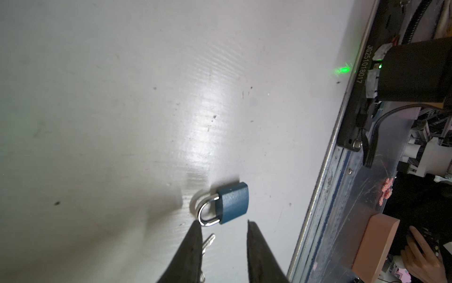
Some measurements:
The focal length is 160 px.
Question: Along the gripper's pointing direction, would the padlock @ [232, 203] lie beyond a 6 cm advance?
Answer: No.

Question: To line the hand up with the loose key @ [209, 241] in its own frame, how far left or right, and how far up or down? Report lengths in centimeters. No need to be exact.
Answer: 1 cm left, 3 cm down.

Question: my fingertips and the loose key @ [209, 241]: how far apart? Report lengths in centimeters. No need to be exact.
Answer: About 4 cm.

